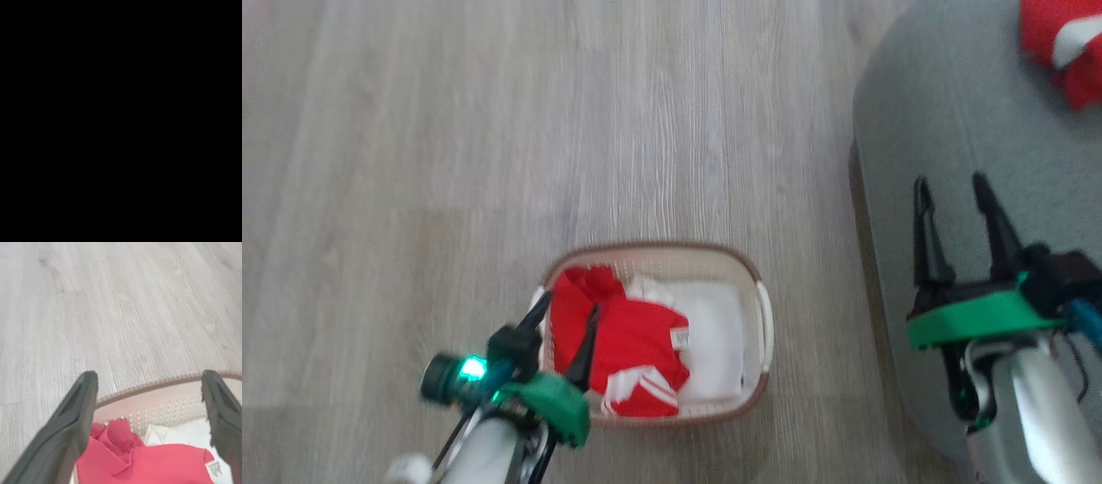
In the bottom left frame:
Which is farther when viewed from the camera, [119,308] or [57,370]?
[119,308]

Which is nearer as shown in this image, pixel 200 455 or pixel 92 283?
pixel 200 455

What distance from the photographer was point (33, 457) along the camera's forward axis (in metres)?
0.076

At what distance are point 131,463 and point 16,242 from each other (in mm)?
827

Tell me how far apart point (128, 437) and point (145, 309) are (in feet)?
1.246

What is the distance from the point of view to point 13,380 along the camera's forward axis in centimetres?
58.8

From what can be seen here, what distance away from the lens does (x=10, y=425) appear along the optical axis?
0.532 m

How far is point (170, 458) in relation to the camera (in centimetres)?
37.4

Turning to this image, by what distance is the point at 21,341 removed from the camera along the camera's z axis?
648 mm

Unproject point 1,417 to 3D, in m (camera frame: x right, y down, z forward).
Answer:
(-0.226, 0.101, 0.544)

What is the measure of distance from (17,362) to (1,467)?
0.220 metres

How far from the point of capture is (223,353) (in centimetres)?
59.7

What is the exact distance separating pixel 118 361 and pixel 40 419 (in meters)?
0.194

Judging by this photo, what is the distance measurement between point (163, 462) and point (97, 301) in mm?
475

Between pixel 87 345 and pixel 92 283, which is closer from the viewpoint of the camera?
pixel 87 345

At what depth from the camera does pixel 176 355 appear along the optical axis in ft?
1.965

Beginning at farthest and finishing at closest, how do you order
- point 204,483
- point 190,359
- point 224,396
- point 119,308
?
1. point 119,308
2. point 190,359
3. point 204,483
4. point 224,396

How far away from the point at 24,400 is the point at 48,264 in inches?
17.98

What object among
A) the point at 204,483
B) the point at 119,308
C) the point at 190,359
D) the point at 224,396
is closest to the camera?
the point at 224,396

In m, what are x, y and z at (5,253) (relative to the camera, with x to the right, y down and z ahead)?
(-0.362, -0.347, 0.863)

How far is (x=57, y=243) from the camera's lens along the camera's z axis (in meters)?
0.890

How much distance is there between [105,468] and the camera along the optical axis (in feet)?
1.259

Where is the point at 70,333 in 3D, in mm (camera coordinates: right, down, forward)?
(-120, -72, 654)
